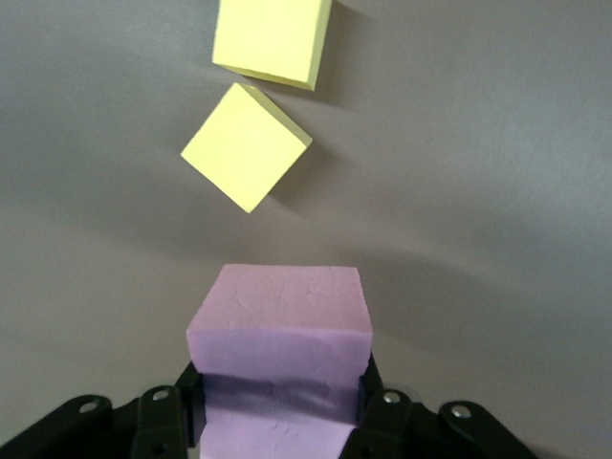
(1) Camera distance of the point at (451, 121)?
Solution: 279 mm
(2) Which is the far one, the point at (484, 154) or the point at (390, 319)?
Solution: the point at (390, 319)
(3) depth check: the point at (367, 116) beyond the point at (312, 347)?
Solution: yes
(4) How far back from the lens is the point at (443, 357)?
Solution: 339 mm
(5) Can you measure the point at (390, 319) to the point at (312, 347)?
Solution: 225 mm
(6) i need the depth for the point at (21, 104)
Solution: 306 mm
